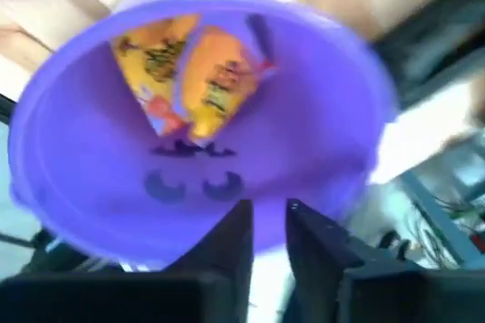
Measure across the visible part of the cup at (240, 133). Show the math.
True size ≈ 13.2 cm
Edge pixels: (9, 133), (381, 133)
Size in the image = 381 - 9 = 372 px
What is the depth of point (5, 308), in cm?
3.6
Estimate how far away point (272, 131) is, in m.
0.173
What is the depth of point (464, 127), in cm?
31.2
